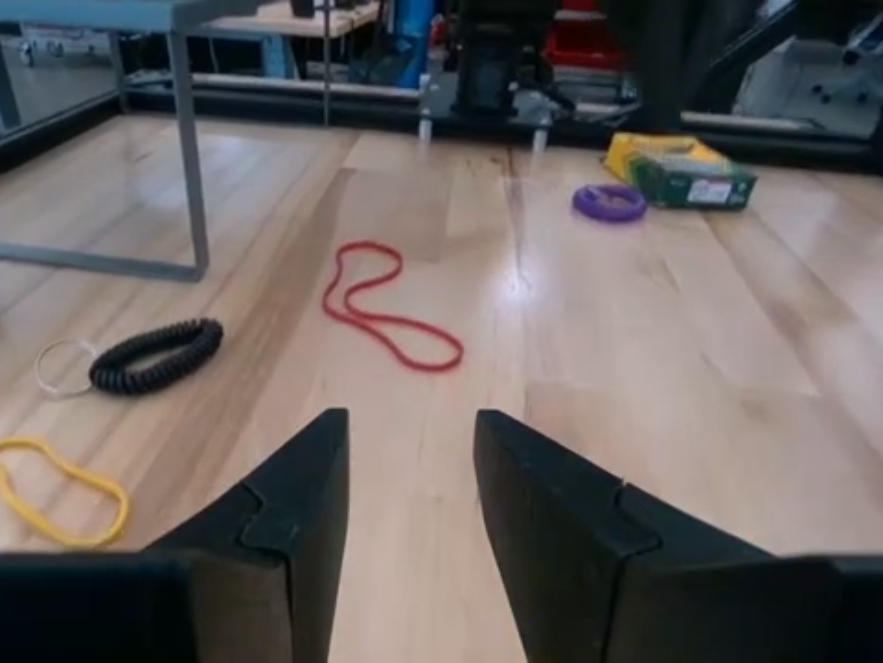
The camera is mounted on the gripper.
If a tool sits on the left side of the black coil in the camera's view and pushes it sideways, will the black coil move away from the gripper?
No
If the image were mistakenly rotated a full 360 degrees, which side of centre would the black coil land on, left or right?
Left
